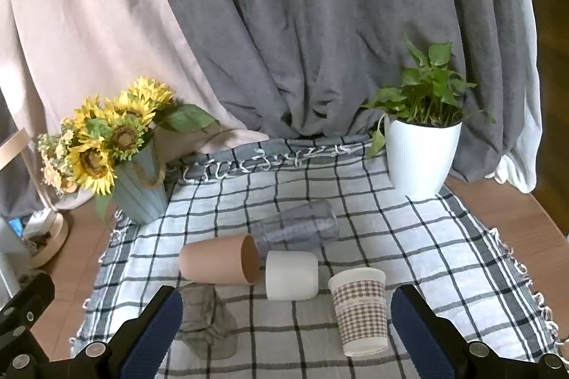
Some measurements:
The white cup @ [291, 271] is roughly 6.6 cm across.
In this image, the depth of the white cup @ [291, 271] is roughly 36.2 cm.
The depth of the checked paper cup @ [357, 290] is 32.0 cm.
